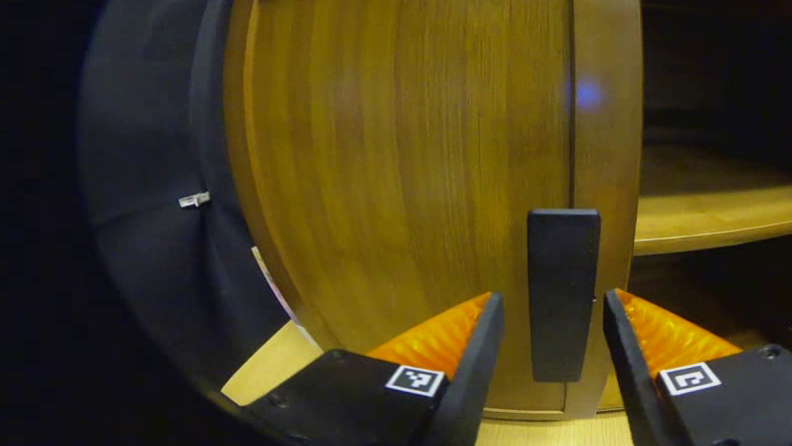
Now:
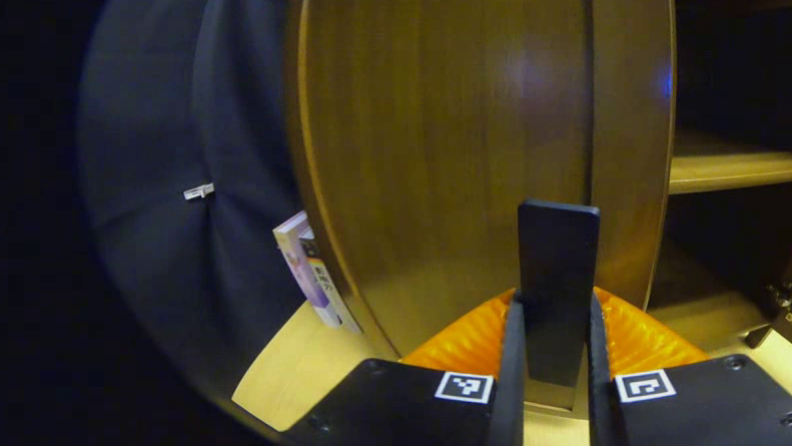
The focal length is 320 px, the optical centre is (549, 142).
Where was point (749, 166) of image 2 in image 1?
[787, 207]
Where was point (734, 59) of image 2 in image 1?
[764, 71]
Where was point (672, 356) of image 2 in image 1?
on the gripper
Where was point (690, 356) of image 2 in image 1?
on the gripper
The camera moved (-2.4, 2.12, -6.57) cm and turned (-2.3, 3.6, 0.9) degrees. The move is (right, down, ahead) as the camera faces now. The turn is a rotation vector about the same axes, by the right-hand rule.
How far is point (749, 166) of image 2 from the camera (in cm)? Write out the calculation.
Match in image 1: (787, 207)
Lens distortion: too large to triangulate
Estimated depth ≈ 29.1 cm
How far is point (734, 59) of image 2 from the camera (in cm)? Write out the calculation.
Match in image 1: (764, 71)
Lens distortion: too large to triangulate
Estimated depth ≈ 47.5 cm
